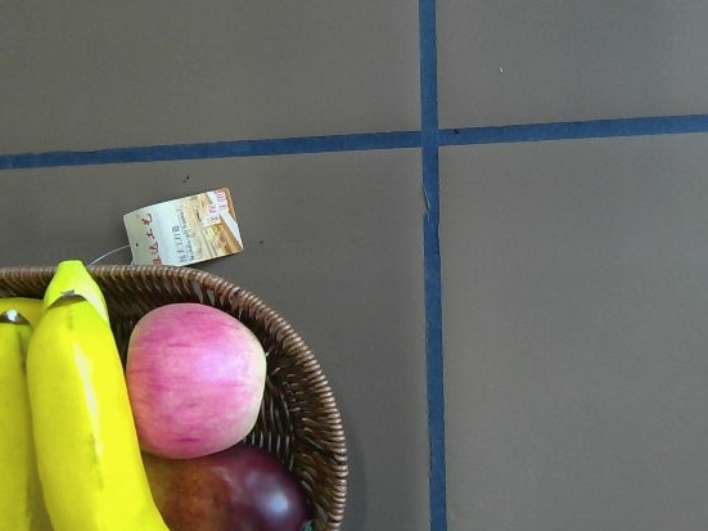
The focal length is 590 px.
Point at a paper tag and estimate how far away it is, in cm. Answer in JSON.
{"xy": [184, 228], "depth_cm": 37.5}
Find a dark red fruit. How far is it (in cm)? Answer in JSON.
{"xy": [234, 502], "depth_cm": 31.6}
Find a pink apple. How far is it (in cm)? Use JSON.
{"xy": [194, 378], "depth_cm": 29.5}
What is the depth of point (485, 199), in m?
0.356
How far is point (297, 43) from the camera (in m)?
0.370
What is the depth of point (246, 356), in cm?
31.5
